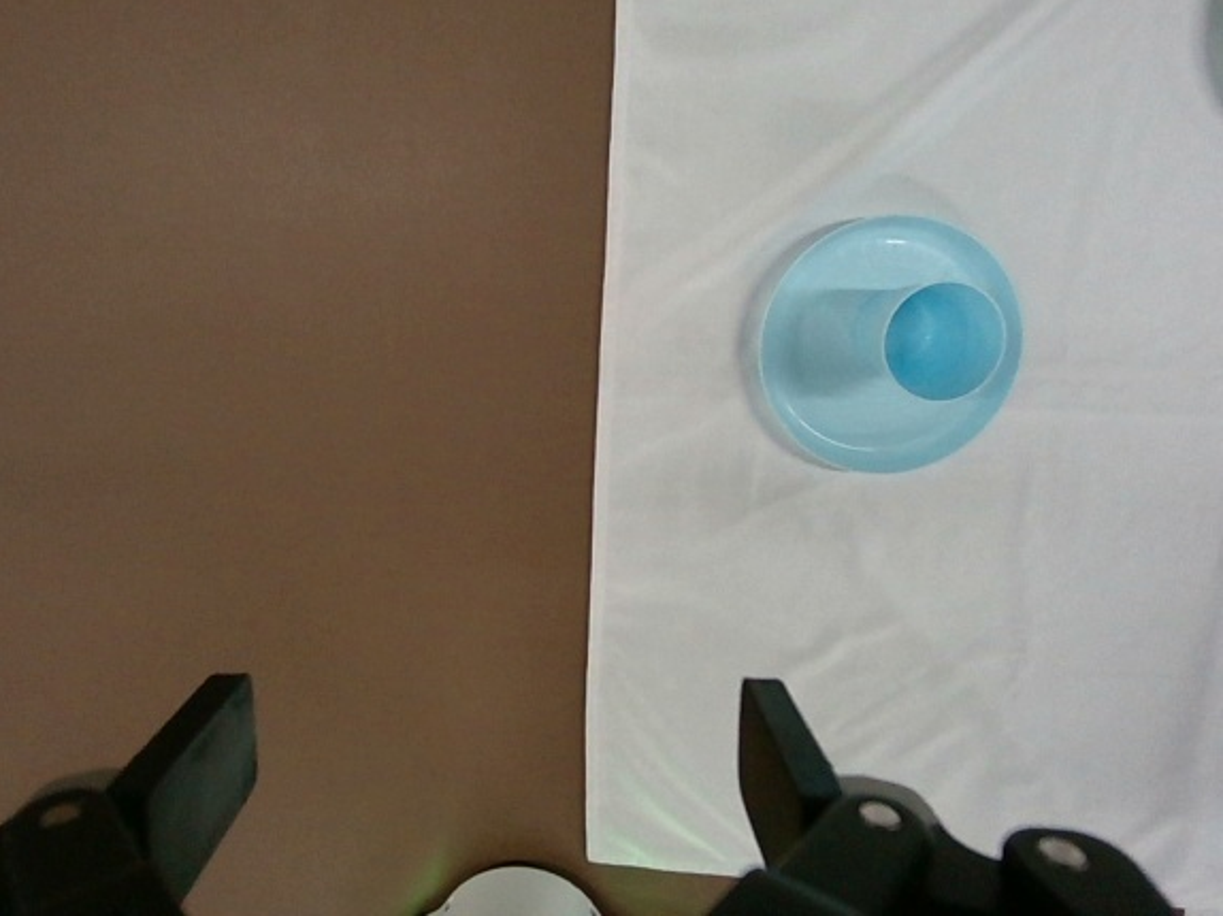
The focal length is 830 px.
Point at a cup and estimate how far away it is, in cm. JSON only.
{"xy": [932, 339], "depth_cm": 57.1}
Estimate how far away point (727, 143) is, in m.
0.571
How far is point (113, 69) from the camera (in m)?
0.575
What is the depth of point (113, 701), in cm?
67.3
